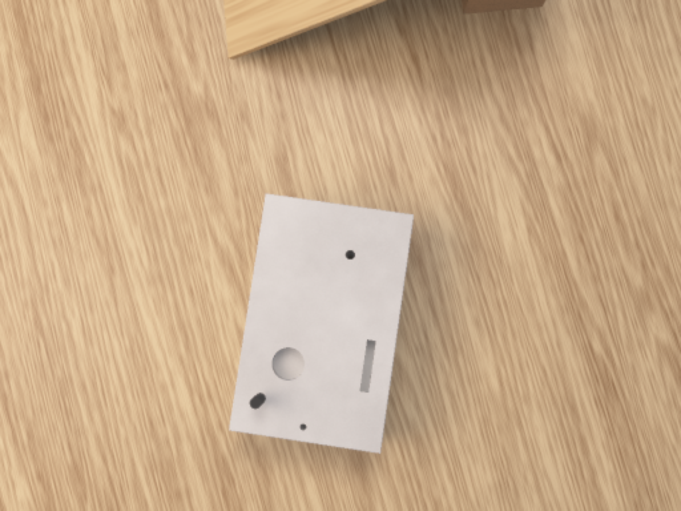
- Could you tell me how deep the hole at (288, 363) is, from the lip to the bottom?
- about 0.8 cm
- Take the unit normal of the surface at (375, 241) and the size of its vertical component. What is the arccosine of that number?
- about 0°
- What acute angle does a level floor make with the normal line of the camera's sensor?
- about 86°
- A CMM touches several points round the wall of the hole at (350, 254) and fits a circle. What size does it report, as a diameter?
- about 0.6 cm
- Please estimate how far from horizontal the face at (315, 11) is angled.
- about 35°
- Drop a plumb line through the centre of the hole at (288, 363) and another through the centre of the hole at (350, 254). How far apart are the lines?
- about 7.9 cm
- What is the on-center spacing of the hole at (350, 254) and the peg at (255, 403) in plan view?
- about 10.7 cm
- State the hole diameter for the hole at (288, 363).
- about 2.1 cm
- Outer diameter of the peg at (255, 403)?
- about 0.7 cm
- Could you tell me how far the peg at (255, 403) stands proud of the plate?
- about 2.3 cm
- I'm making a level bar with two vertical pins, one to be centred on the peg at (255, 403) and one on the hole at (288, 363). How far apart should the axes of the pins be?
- about 2.8 cm
